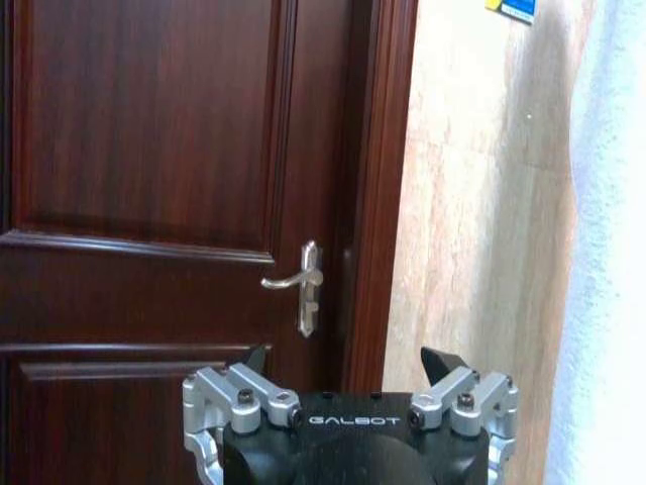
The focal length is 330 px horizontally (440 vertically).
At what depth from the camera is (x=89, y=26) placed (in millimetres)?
520

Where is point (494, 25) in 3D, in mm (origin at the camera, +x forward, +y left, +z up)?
(640, -320, 317)

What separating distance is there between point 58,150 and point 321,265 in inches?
18.29

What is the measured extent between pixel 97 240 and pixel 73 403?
21.4 centimetres

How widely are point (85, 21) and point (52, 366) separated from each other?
1.386 ft

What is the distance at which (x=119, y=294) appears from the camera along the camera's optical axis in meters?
0.56

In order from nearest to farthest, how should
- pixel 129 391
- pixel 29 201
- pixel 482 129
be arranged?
pixel 29 201
pixel 129 391
pixel 482 129

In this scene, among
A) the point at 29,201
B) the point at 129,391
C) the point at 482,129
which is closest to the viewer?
the point at 29,201

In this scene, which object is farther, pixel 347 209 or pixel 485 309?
pixel 485 309

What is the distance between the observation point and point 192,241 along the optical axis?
0.60 meters

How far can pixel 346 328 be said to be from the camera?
1.990 feet

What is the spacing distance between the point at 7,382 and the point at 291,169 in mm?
534

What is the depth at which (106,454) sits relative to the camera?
0.58m

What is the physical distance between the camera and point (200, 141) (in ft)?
1.92

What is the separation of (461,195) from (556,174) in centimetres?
25.5

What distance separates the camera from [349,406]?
0.13m

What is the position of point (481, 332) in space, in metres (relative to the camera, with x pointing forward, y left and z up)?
(0.685, -0.318, -0.141)

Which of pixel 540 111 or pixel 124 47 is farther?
pixel 540 111

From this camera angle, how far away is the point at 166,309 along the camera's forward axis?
0.59m

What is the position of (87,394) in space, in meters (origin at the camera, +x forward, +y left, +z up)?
(0.559, 0.417, -0.196)

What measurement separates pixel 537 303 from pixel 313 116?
578 mm

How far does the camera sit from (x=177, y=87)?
0.57 metres
